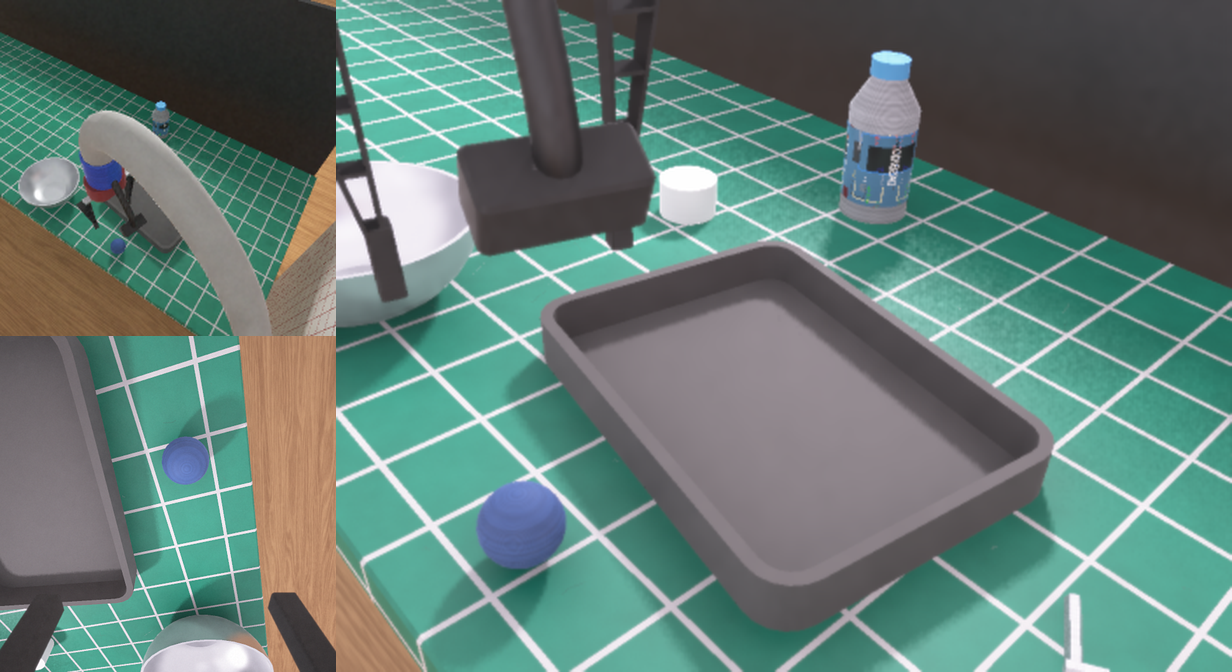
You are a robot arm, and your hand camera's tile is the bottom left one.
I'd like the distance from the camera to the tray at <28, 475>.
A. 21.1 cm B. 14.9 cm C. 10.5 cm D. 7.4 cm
A.
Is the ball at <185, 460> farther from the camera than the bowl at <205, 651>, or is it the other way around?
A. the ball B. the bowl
B.
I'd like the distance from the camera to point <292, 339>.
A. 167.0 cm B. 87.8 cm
B.
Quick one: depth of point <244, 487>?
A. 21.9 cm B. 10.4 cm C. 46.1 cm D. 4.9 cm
A.
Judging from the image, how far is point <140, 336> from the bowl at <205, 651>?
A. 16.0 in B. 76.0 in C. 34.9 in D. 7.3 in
A.
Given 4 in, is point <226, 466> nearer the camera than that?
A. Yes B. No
B.
